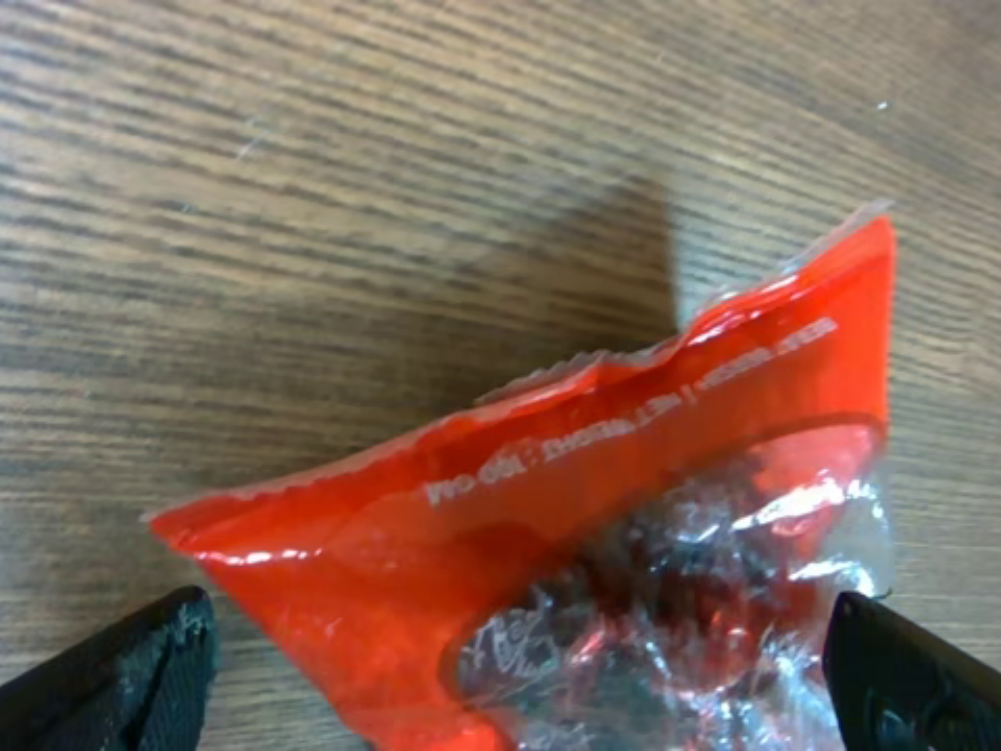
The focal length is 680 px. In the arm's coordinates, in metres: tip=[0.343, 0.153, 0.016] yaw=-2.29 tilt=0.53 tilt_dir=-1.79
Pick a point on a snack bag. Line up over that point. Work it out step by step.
Snack bag: at (549, 580)
Where the gripper would land: (519, 622)
Gap right in the picture: about 0.002 m
Gap up in the picture: about 0.008 m
Picture right, in the arm's axes = (cos(yaw), sin(yaw)) = (cos(-2.29), sin(-2.29)) = (-0.659, -0.752)
Picture up, in the arm's axes = (-sin(yaw), cos(yaw)) = (0.752, -0.659)
Move = gap right * picture right + gap up * picture up = 0.002 * (-0.659, -0.752) + 0.008 * (0.752, -0.659) = (0.005, -0.007) m
New position = tip + move = (0.343, 0.153) + (0.005, -0.007) = (0.348, 0.146) m
Length of the move = sqrt(0.005^2 + (-0.007)^2) = 0.009 m
Lined up already (within 0.02 m)? 0.009 < 0.02, so yes
